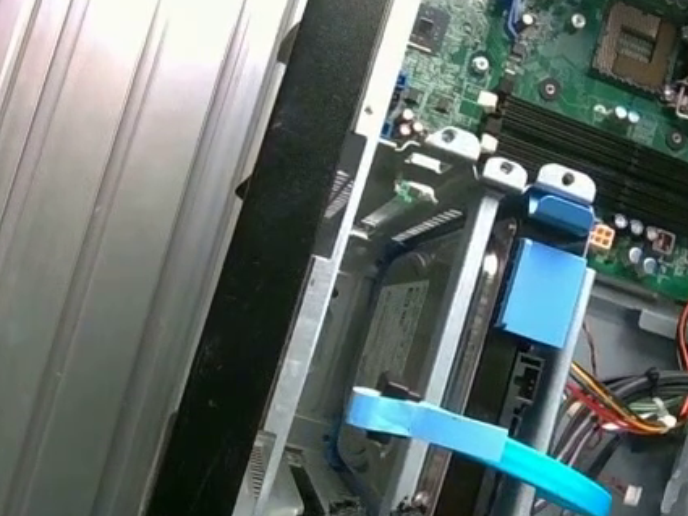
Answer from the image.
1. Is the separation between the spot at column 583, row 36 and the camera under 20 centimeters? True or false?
false
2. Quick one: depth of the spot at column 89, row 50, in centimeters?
31.9 centimeters
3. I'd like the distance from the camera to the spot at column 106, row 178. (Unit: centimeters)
31.6 centimeters
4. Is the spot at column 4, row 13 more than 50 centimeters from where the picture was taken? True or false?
false
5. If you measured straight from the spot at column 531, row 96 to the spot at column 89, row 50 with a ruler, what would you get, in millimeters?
224 millimeters
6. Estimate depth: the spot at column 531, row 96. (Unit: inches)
13.3 inches
